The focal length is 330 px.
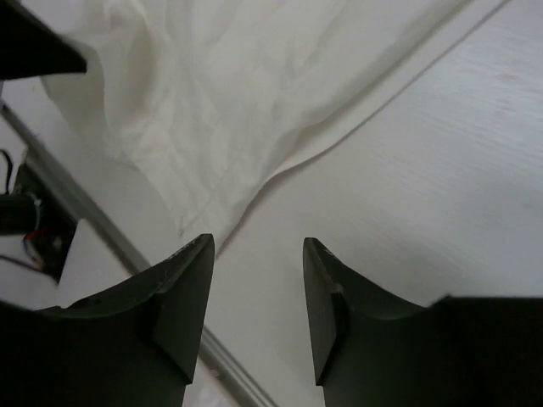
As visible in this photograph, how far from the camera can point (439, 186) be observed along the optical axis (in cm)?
21.3

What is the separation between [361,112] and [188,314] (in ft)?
0.63

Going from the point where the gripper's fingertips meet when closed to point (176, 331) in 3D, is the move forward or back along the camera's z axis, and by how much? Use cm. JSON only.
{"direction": "back", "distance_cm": 5.5}

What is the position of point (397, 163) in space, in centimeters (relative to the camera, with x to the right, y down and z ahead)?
(8.6, -3.1, 22.8)

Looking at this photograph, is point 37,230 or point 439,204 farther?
point 37,230

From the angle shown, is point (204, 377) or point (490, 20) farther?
point (204, 377)

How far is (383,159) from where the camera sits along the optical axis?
233mm

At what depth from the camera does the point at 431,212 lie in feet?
0.71

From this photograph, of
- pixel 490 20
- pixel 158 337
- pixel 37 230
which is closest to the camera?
pixel 158 337

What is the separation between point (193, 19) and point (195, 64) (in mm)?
47

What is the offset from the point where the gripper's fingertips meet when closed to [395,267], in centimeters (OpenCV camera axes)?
(9.2, 2.4, 7.9)

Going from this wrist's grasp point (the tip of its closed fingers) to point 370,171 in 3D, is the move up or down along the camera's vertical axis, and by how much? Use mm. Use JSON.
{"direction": "up", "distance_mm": 43}

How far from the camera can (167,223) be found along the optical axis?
0.36m

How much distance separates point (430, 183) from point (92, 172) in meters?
0.41

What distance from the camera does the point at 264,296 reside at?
0.29 m

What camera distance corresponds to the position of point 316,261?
11.2 cm

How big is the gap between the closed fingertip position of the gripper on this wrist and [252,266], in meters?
0.15

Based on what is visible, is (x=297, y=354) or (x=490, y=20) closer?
(x=490, y=20)

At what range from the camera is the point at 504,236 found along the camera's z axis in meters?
0.19

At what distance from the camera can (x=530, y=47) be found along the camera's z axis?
0.19m

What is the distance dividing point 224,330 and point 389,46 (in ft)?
0.90

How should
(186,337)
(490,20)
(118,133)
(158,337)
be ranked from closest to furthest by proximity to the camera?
(158,337) < (186,337) < (490,20) < (118,133)

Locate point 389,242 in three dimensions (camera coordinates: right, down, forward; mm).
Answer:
(82, 24, 231)

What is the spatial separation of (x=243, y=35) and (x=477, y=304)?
31.7cm

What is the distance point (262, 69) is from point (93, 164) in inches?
11.02

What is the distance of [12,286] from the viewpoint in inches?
22.84

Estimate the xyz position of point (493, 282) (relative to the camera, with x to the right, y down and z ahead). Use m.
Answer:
(0.133, 0.045, 0.197)
